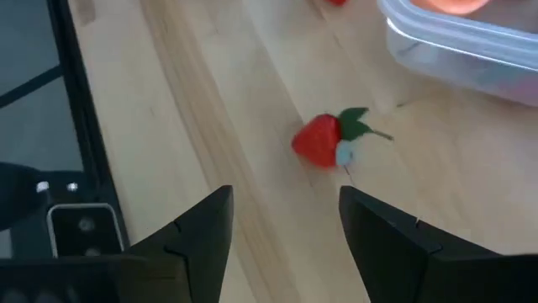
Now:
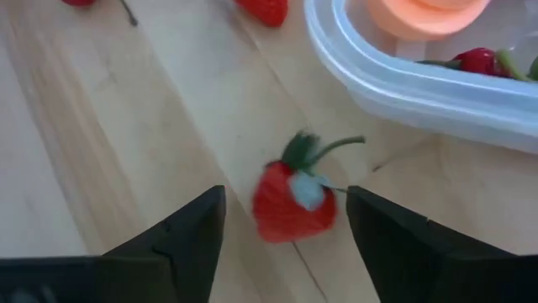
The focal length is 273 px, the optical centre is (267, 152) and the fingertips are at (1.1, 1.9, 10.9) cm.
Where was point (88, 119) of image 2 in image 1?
[198, 59]
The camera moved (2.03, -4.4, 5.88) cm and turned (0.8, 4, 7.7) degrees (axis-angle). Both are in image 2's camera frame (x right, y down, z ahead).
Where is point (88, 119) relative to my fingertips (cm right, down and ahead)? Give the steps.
Same point in image 1: (198, 59)
Lens distortion: small
Corrected for the turn = (198, 59) rotated by (-0.8, -4, -7.7) degrees = (166, 73)
Disparity in x = 166 - 88 = 78 px
Pixels from centre = 166 - 267 = -101 px
Depth = (focal length × move right - pixels from centre × move ahead) / disparity = (273 × 2.03 - (-101) × 5.88) / 78 = (554.19 - (-593.88)) / 78 = 1148.07 / 78 = 14.7 cm
Right of the camera = (x - centre x) × depth / focal length = (88 - 267) × 14.7 / 273 = -9.6 cm
Down from the camera = (y - centre y) × depth / focal length = (119 - 152) × 14.7 / 273 = -1.8 cm
Offset = (right, down, depth) - fingertips = (-9.6, -1.8, 14.7) - (1.1, 1.9, 10.9) = (-10.7, -3.7, 3.8) cm
Between the fingers? no
